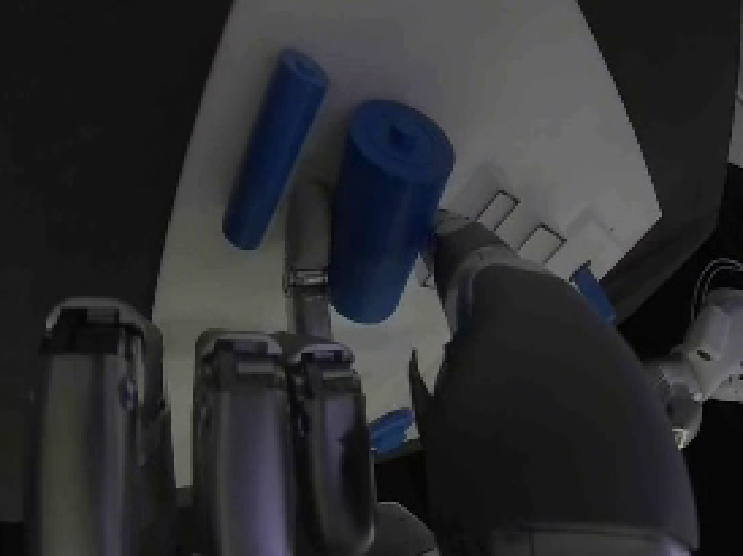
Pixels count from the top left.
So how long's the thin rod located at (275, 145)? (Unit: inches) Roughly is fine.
2 in
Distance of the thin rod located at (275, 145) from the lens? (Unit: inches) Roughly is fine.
4 in
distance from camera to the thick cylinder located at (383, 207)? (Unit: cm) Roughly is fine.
10 cm
